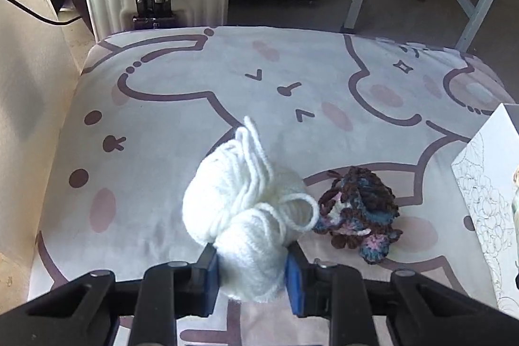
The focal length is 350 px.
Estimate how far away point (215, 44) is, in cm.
47.8
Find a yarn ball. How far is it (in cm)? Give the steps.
Position in the image: (247, 205)
Opposite edges: (200, 164), (285, 261)
Apparent span = √((285 − 200)² + (261 − 164)²) = 129 px
Actual span ≈ 5.1 cm
Distance from the camera = focal length × actual span ÷ apparent span = 350 × 5.1 ÷ 129 = 13.8 cm
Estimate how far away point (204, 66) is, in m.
0.46
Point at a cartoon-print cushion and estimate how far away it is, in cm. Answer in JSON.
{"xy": [158, 98], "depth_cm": 42.1}
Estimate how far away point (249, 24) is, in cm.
81.8
